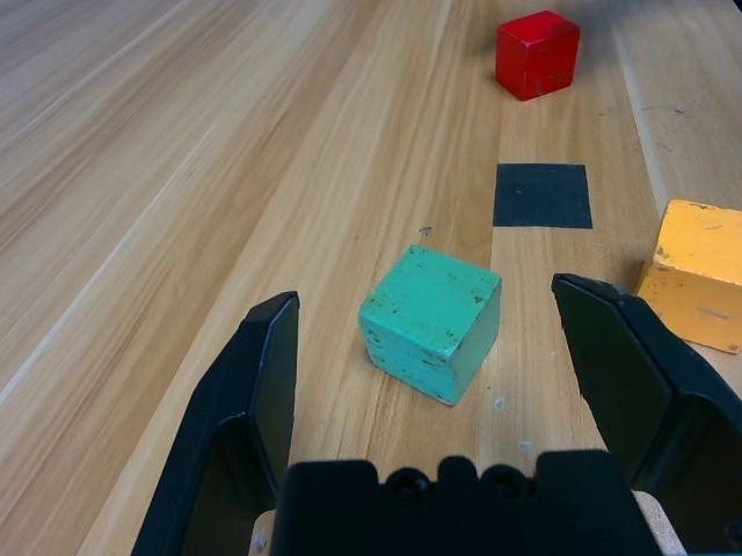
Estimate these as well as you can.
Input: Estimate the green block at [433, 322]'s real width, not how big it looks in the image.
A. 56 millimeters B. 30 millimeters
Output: A
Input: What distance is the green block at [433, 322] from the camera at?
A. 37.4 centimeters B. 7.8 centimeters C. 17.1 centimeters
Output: C
